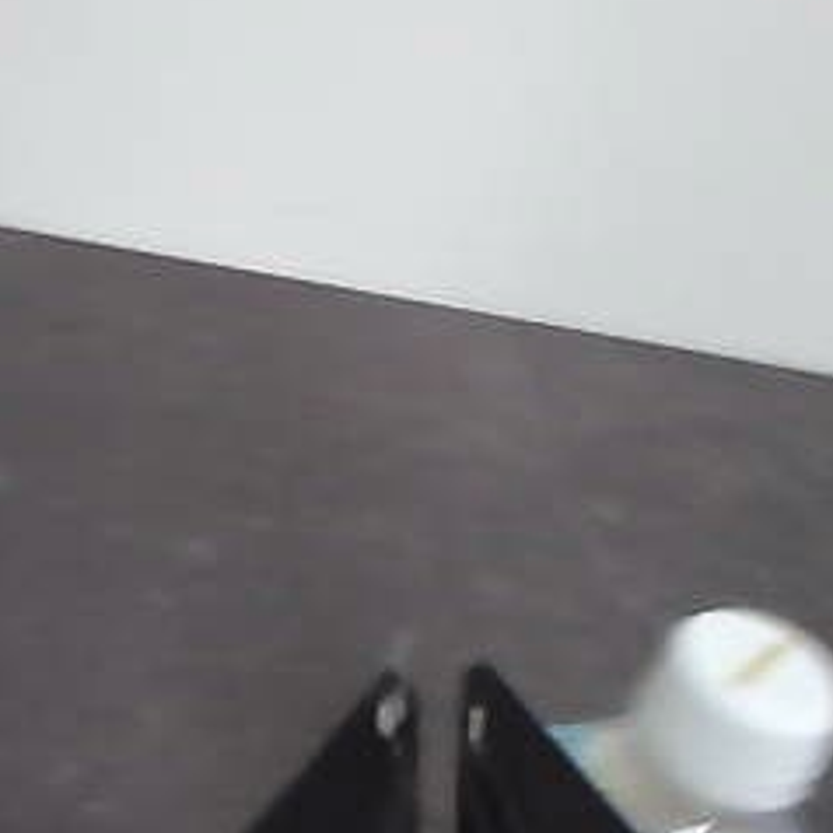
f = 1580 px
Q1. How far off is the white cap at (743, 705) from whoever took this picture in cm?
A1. 25.8

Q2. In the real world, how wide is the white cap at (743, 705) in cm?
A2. 3.2

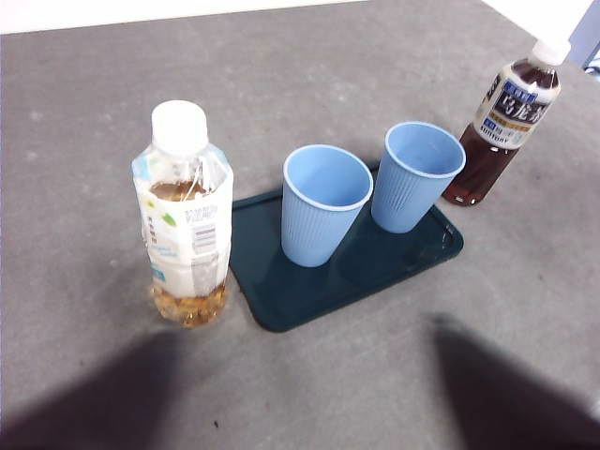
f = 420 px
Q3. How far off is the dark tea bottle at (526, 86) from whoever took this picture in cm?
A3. 41.1

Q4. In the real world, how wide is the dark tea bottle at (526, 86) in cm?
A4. 6.0

